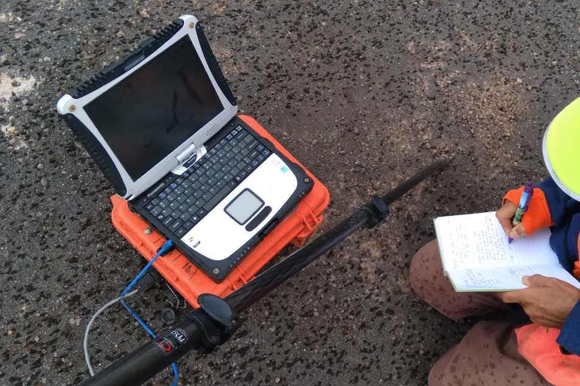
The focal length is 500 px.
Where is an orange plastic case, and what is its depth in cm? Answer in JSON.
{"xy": [249, 264], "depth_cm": 91.3}
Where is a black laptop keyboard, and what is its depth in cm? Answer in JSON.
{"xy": [207, 181], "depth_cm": 91.6}
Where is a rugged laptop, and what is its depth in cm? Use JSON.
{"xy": [185, 148], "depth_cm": 89.4}
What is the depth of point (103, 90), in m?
0.739
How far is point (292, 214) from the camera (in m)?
0.954
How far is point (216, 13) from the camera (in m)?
1.336
